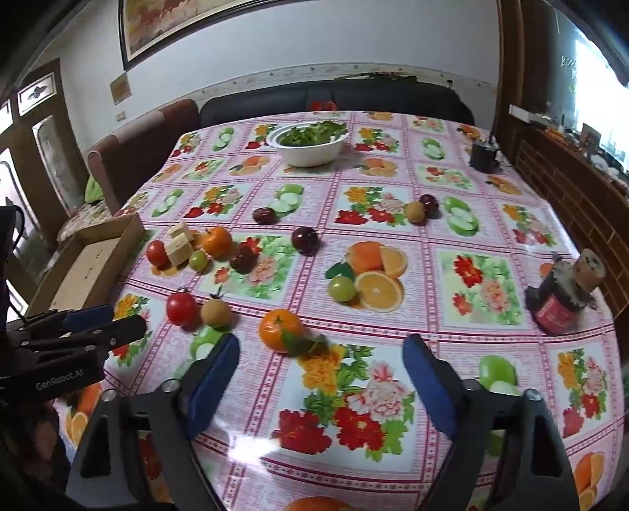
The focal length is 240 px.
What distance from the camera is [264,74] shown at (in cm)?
127.8

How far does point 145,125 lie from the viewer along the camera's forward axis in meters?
1.026

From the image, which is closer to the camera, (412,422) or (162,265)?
(412,422)

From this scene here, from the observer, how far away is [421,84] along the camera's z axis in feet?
3.582

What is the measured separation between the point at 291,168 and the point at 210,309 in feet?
1.004

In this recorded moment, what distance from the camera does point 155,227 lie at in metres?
0.335

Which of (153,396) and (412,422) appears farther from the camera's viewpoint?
(412,422)

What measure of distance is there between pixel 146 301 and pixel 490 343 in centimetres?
36.1

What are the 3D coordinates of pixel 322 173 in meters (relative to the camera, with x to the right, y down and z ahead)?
(0.003, -0.164, 0.385)

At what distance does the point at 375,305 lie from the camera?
210 mm

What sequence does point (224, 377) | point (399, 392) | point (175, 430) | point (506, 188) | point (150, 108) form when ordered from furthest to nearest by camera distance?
point (150, 108) > point (506, 188) > point (399, 392) > point (224, 377) > point (175, 430)

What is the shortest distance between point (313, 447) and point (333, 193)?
12.29 inches

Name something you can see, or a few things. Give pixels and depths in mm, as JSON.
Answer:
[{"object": "worktop", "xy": [393, 315], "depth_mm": 202}]

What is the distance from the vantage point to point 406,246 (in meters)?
0.257

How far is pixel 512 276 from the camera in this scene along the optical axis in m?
0.212

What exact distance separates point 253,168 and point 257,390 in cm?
39.9

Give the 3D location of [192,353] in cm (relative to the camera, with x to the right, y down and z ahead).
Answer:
(-11.5, 7.4, 18.6)

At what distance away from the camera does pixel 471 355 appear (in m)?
0.165
